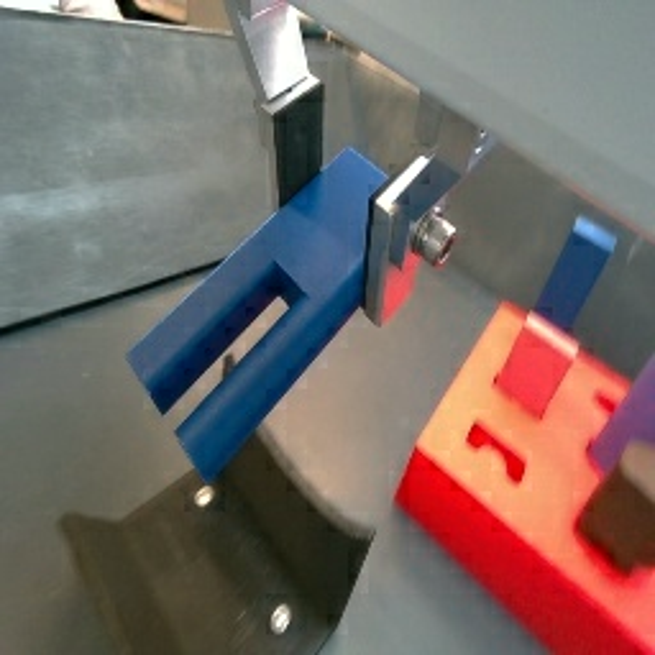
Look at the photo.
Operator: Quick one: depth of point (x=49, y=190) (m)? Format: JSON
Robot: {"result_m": 0.346}
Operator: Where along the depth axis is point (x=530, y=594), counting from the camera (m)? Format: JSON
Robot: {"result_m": 0.254}
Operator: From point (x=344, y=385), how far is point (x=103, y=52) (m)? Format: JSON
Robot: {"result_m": 0.344}
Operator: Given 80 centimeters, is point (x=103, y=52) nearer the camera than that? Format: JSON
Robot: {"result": true}
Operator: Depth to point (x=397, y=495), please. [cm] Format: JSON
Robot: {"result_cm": 30.1}
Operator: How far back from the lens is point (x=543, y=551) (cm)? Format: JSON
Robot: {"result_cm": 24.3}
